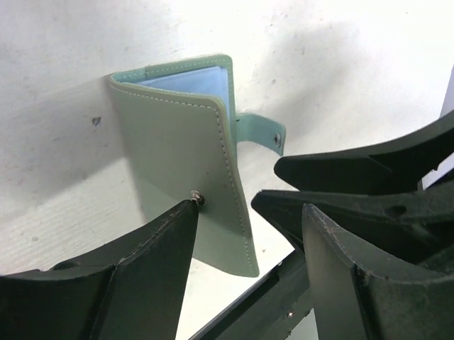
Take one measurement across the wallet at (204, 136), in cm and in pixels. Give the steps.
Real span ≈ 12.9 cm
Opposite edges: (184, 60), (241, 275)
Span in the image = √((241 - 184)² + (275 - 60)²) = 222 px
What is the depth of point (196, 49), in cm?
18.3
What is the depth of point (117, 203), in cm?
18.3
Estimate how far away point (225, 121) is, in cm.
12.4
